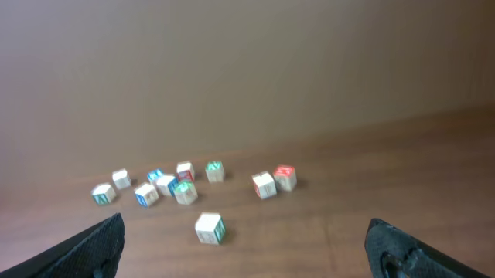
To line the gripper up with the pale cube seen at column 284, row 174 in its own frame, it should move 66 millimeters to the right and 166 millimeters down.
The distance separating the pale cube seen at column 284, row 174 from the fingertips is 349 millimeters.
